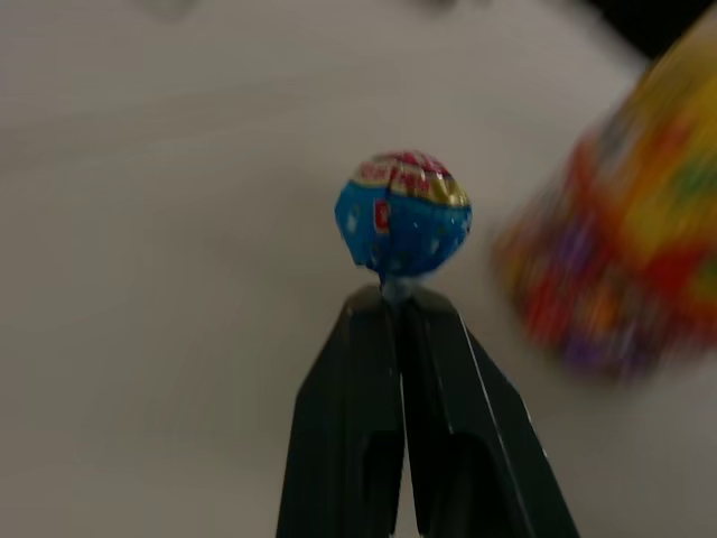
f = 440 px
point (x=374, y=202) depth ... 91 millimetres.
direct distance point (x=413, y=191)–point (x=391, y=222) ... 8 millimetres.
point (x=355, y=191) z-depth ... 95 millimetres.
depth reading for point (x=391, y=248) ... 89 millimetres.
point (x=391, y=222) depth (from camera) ... 89 millimetres.
point (x=355, y=191) to point (x=374, y=202) straight line ... 6 millimetres.
